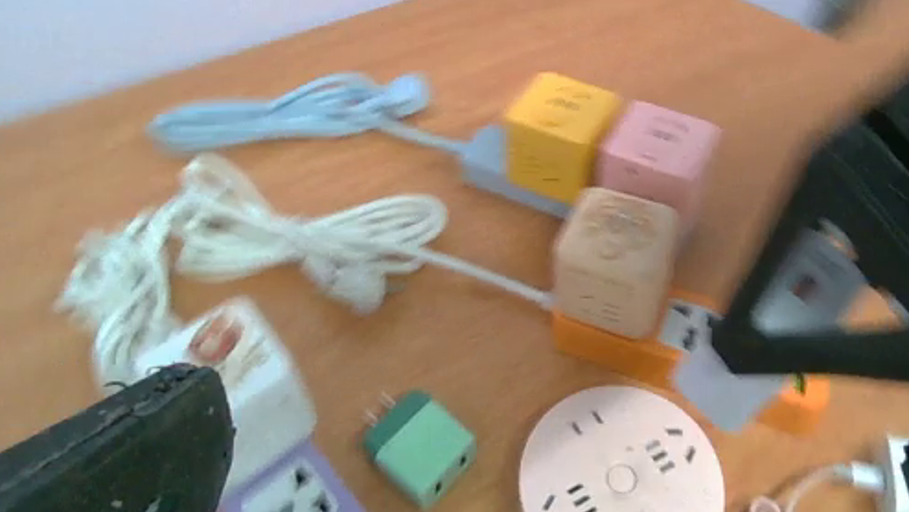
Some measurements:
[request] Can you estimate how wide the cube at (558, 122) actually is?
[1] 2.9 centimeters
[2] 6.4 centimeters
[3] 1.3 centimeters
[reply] 2
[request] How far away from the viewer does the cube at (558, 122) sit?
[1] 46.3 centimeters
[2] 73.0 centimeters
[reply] 1
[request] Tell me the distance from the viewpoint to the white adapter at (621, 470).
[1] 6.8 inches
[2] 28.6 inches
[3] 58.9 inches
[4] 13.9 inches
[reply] 4
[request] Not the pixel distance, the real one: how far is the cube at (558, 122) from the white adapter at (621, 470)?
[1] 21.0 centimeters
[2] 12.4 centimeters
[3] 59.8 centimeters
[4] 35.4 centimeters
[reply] 1
